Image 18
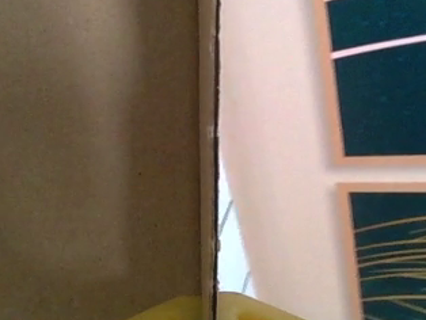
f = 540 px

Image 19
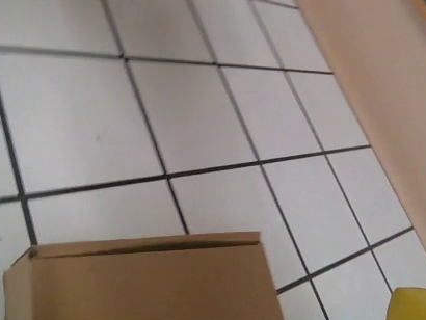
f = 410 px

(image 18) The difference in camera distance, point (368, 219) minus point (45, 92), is 44.8 cm.
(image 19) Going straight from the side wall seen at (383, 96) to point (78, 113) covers 38.8 cm.
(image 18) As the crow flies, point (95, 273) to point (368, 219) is 48.5 cm.
